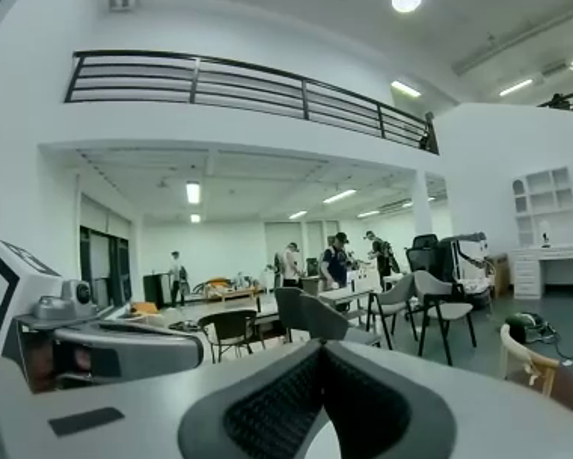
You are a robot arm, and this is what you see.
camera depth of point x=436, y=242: 2.46m
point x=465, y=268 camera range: 2.63m
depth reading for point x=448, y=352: 1.50m
